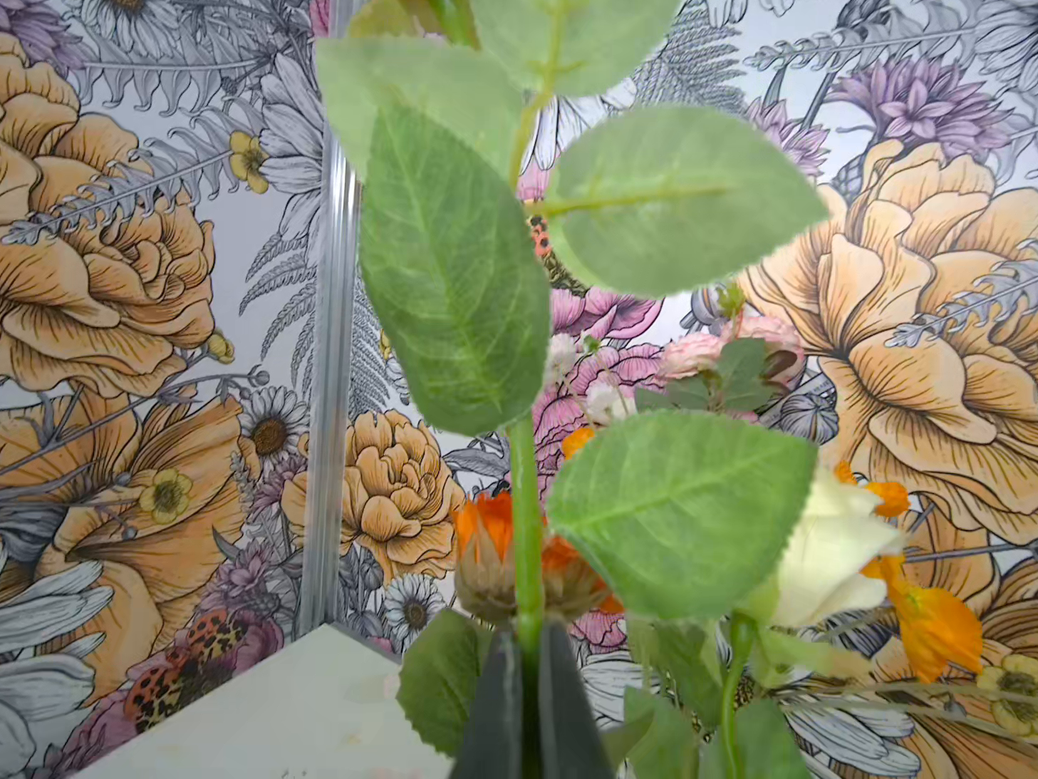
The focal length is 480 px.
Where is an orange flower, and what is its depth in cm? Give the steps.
Location: (940, 626)
Opposite edges: (900, 629), (958, 599)
Size in the image = sqrt((958 - 900)^2 + (629 - 599)^2) = 65 px
True size: about 3.7 cm
Depth = focal length * true size / size in the image = 480 * 3.7 / 65 = 27.3 cm
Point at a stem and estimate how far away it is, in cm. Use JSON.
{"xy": [745, 628], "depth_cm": 17.2}
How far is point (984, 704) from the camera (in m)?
0.428
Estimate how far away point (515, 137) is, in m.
0.091
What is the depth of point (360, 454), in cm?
76.8
